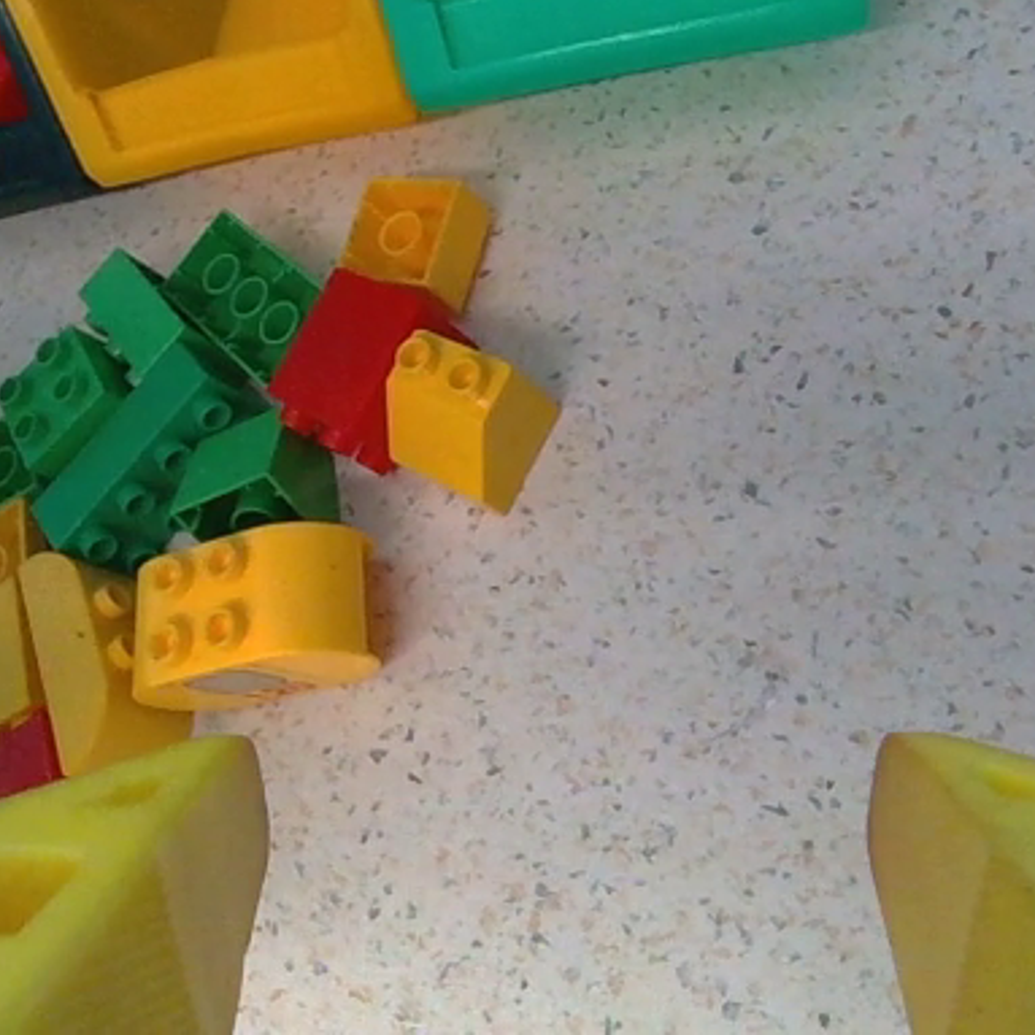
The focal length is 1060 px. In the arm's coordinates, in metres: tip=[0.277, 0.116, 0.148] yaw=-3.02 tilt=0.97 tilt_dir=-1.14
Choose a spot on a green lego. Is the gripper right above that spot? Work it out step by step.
Green lego: pixel (68, 387)
Going straight down, the gripper lands at: (852, 850)
Offset right in the image ≈ -0.190 m
Offset up in the image ≈ 0.121 m
Image right, in the arm's axes = (cos(yaw), sin(yaw)) = (cos(-3.02), sin(-3.02)) = (-0.993, -0.121)
Image up, in the arm's axes = (-sin(yaw), cos(yaw)) = (0.121, -0.993)
Move = offset right × image right + offset up × image up = -0.190 × (-0.993, -0.121) + 0.121 × (0.121, -0.993) = (0.203, -0.097) m
Target = tip + move = (0.277, 0.116) + (0.203, -0.097) = (0.480, 0.019) m
Distance to move = √(0.203² + (-0.097)²) = 0.225 m
Lined up (within 0.02 m)? 0.225 ≥ 0.02, so no
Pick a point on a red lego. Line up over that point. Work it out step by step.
Red lego: pixel (333, 374)
Going straight down, the gripper lands at: (852, 850)
Offset right in the image ≈ -0.108 m
Offset up in the image ≈ 0.112 m
Image right, in the arm's axes = (cos(yaw), sin(yaw)) = (cos(-3.02), sin(-3.02)) = (-0.993, -0.121)
Image up, in the arm's axes = (-sin(yaw), cos(yaw)) = (0.121, -0.993)
Move = offset right × image right + offset up × image up = -0.108 × (-0.993, -0.121) + 0.112 × (0.121, -0.993) = (0.121, -0.098) m
Target = tip + move = (0.277, 0.116) + (0.121, -0.098) = (0.398, 0.018) m
Distance to move = √(0.121² + (-0.098)²) = 0.156 m
Lined up to begin with (within 0.02 m)? 0.156 ≥ 0.02, so no
